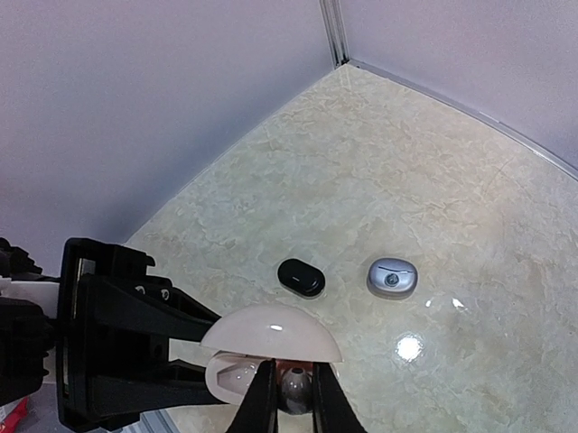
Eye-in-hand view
Question: Does the camera see pixel <183, 199> from a shorter distance than the black case at <300, 277>? (Y/N)
Answer: N

Question: How far is the grey case at <393, 277> from me, looking through this camera in metres?
Answer: about 0.354 metres

Question: hey which is further back, pixel <482, 46> or pixel <209, 179>
Answer: pixel <209, 179>

Question: Would pixel <154, 199> be farther from the viewpoint than pixel <129, 47>? (Y/N)
Answer: Y

Question: need distance the grey case at <393, 277> to the black case at <300, 277>
Use metres.
Answer: about 0.118 metres

Question: Quick sanity check: pixel <310, 240> more than 0.2 metres out from the camera? (Y/N)
Answer: Y

